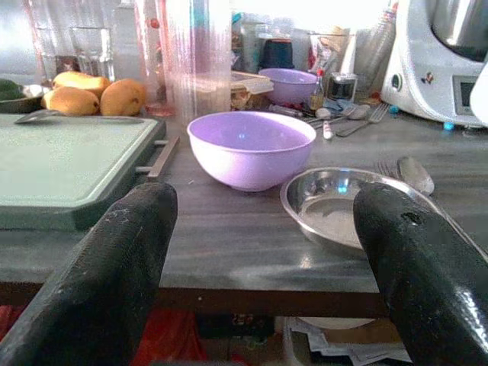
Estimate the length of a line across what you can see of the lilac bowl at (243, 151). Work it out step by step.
Actual span ≈ 11.9 cm
Endpoints: (193, 151), (310, 151)
Apparent span = 310 - 193 = 117 px
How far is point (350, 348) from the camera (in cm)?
66.1
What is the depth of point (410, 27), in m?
0.627
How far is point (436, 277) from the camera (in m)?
0.061
